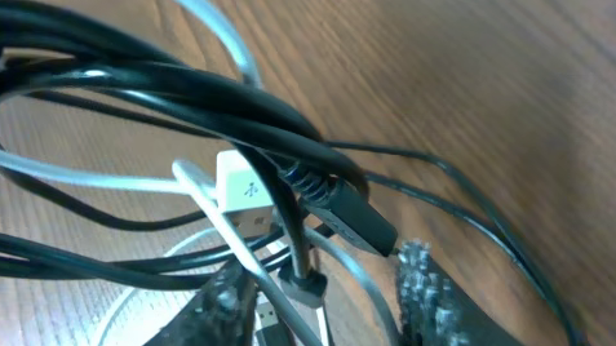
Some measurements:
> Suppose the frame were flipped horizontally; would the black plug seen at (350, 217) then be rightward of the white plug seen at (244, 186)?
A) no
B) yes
A) no
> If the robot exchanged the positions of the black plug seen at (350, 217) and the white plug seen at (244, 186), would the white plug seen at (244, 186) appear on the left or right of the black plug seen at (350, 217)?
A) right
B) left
A) right
